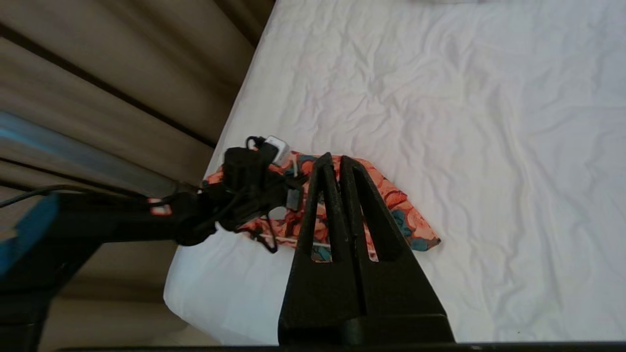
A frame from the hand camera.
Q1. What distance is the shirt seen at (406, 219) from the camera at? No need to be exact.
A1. 0.70 m

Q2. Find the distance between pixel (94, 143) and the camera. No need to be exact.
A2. 1.03 m

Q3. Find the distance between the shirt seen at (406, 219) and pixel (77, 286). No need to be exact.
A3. 1.28 m

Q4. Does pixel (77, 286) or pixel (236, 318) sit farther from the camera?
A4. pixel (77, 286)

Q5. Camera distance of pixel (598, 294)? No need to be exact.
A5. 0.54 m

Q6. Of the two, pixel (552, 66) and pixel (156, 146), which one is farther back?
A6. pixel (156, 146)

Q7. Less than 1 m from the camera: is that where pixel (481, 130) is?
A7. yes

